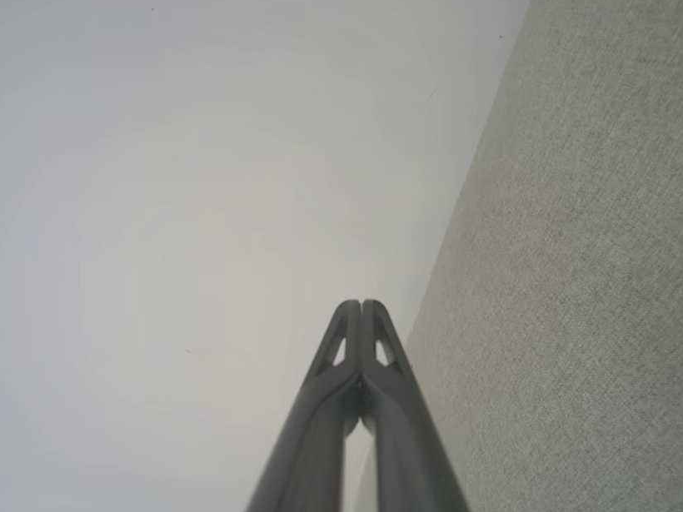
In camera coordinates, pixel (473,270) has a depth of 318 mm.
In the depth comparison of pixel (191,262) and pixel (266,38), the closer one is pixel (266,38).
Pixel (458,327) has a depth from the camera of 333 mm.
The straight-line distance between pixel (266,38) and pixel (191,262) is 309 mm.
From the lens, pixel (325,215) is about 561 mm away.
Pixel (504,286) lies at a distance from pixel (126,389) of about 674 mm.
